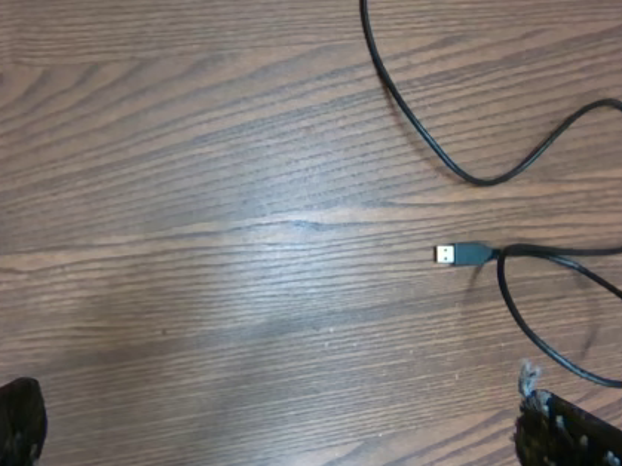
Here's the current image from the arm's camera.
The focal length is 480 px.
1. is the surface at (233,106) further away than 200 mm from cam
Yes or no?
yes
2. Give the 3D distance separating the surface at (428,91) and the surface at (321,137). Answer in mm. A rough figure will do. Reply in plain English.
That's roughly 91 mm.
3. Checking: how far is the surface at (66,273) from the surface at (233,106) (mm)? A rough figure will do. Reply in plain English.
159 mm or so.
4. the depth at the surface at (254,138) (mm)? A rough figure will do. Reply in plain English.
Roughly 338 mm.
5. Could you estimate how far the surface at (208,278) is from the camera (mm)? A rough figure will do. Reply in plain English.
Maybe 322 mm.
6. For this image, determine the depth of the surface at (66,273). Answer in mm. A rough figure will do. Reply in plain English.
That's 305 mm.
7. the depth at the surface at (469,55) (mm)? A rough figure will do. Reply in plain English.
Approximately 377 mm.
